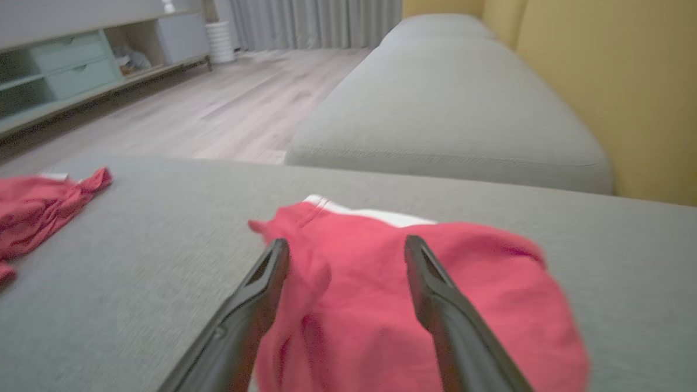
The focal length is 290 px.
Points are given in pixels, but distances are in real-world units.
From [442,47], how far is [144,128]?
5.389 ft

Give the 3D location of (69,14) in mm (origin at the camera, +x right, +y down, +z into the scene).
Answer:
(-1865, -1221, 1897)

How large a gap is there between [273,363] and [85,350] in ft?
0.495

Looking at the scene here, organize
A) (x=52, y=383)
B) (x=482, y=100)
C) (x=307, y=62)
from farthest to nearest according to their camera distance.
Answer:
(x=307, y=62) > (x=482, y=100) > (x=52, y=383)

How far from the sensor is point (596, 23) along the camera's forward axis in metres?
0.616

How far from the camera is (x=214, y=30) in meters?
2.853

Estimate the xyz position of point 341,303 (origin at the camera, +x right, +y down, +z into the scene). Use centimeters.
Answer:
(-0.4, 5.9, 15.4)

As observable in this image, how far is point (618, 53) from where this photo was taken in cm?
52.1

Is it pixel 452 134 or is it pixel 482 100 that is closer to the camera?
pixel 452 134

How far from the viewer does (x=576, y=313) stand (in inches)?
6.96

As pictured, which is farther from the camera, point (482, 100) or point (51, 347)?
point (482, 100)

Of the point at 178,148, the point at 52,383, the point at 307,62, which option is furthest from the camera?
the point at 307,62

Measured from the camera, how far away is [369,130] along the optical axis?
0.529 meters

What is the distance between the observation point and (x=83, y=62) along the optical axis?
1724mm

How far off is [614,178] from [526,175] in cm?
15.5

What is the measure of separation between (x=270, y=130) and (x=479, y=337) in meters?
1.556

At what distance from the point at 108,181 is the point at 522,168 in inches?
22.94

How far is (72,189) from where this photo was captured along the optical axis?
1.025 feet

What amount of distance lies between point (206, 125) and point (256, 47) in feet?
7.980

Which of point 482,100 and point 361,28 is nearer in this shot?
point 482,100

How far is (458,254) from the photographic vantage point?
0.165m

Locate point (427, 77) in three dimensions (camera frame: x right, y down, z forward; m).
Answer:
(0.187, -0.281, 0.722)

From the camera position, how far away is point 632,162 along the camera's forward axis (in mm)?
440
